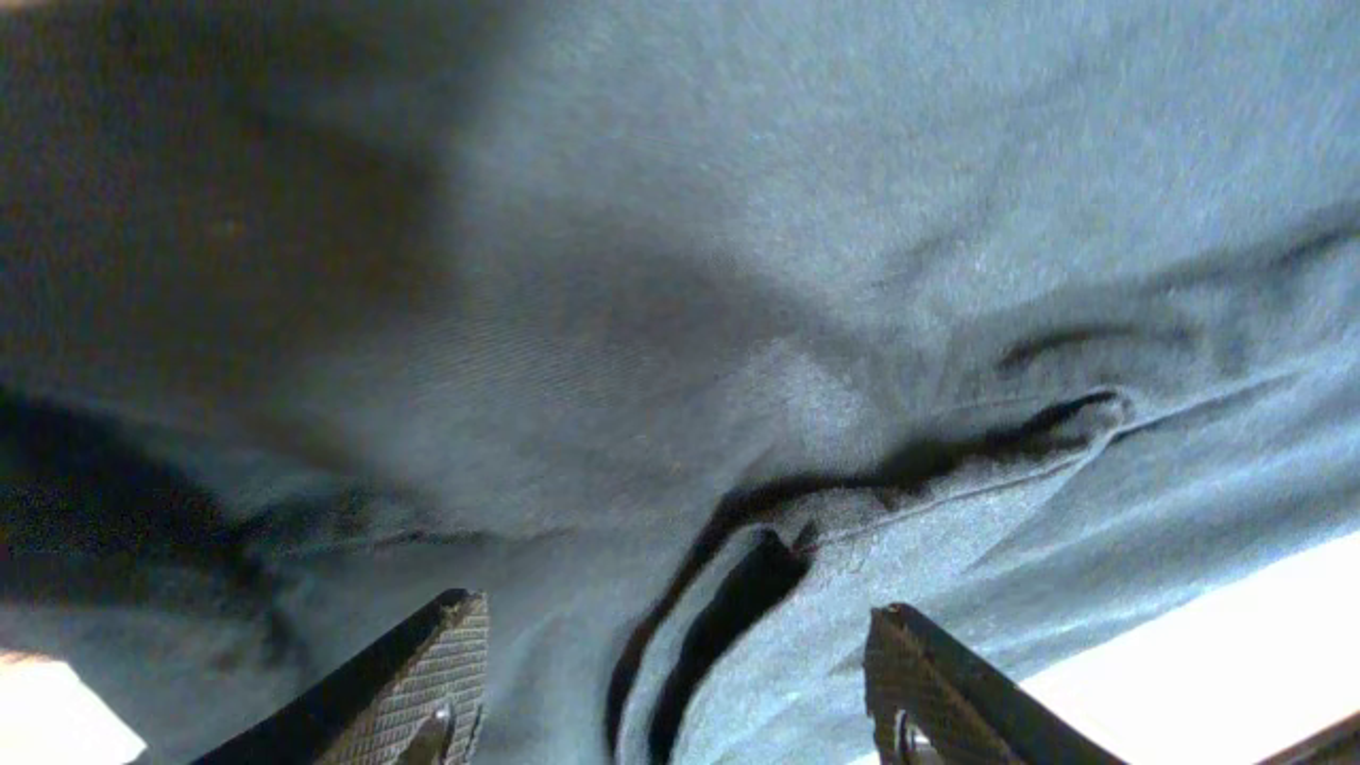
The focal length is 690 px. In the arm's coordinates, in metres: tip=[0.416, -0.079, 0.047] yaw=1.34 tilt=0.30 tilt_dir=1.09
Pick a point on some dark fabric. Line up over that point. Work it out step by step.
Dark fabric: pixel (715, 321)
Spot straight below the gripper: (617, 462)
Offset right in the picture: about 0.020 m
Offset up in the picture: about 0.023 m
Picture right, in the arm's axes = (cos(yaw), sin(yaw)) = (cos(1.34), sin(1.34)) = (0.229, 0.973)
Picture up, in the arm's axes = (-sin(yaw), cos(yaw)) = (-0.973, 0.229)
Move = offset right * picture right + offset up * picture up = 0.020 * (0.229, 0.973) + 0.023 * (-0.973, 0.229) = (-0.018, 0.025) m
Goal = tip + move = (0.416, -0.079) + (-0.018, 0.025) = (0.398, -0.054) m
Distance to move = sqrt((-0.018)^2 + 0.025^2) = 0.031 m
Lined up to begin with (within 0.02 m)? 0.031 >= 0.02, so no
